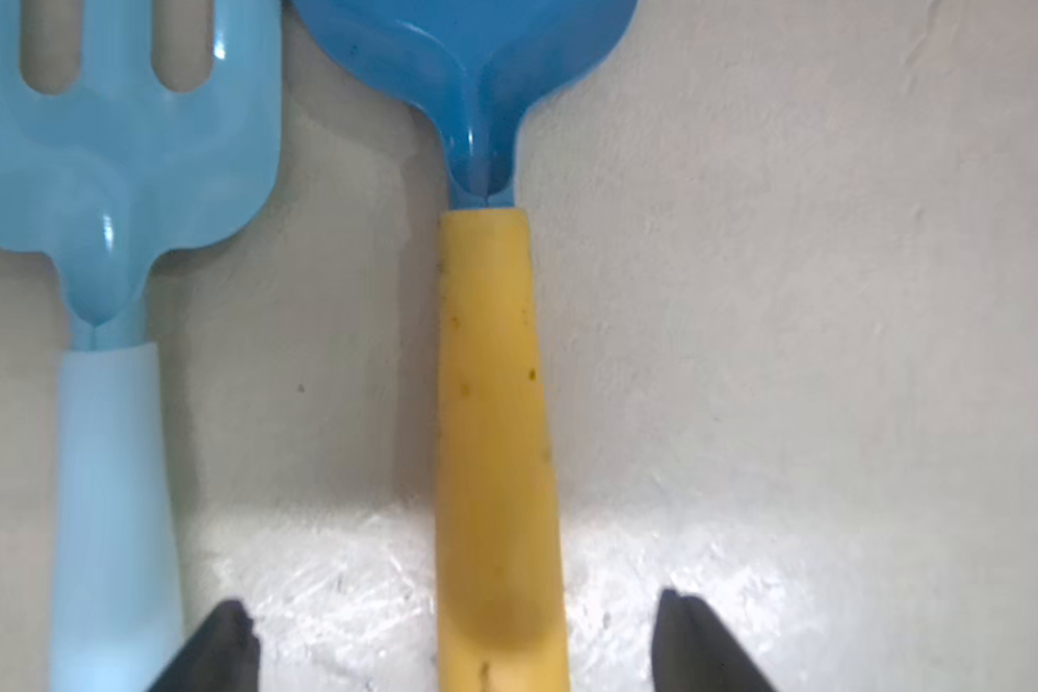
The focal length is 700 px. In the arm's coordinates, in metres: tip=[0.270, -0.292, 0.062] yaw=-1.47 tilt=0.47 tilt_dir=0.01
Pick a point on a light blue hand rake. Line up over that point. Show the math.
Light blue hand rake: pixel (109, 174)
Where the gripper would land: (462, 575)
Offset right in the picture ~ -0.066 m
Offset up in the picture ~ 0.064 m
Picture right, in the arm's axes = (cos(yaw), sin(yaw)) = (cos(-1.47), sin(-1.47)) = (0.101, -0.995)
Picture up, in the arm's axes = (-sin(yaw), cos(yaw)) = (0.995, 0.101)
Move = offset right * picture right + offset up * picture up = -0.066 * (0.101, -0.995) + 0.064 * (0.995, 0.101) = (0.057, 0.072) m
Goal = tip + move = (0.270, -0.292) + (0.057, 0.072) = (0.327, -0.220) m
Distance to move = sqrt(0.057**2 + 0.072**2) = 0.092 m
Lined up to begin with (within 0.02 m)? 0.092 >= 0.02, so no
